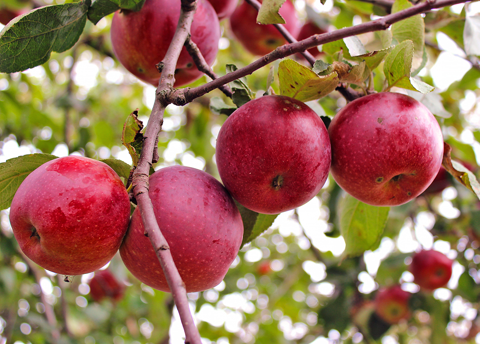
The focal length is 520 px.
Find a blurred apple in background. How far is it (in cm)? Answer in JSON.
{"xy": [430, 269], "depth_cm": 76.2}
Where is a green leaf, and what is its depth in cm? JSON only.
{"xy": [304, 82], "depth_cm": 35.4}
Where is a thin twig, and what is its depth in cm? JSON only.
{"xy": [204, 64], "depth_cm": 40.4}
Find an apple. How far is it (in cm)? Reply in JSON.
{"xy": [186, 229], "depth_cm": 33.2}
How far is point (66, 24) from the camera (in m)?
0.407
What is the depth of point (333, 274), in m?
0.800
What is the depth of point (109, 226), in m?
0.328
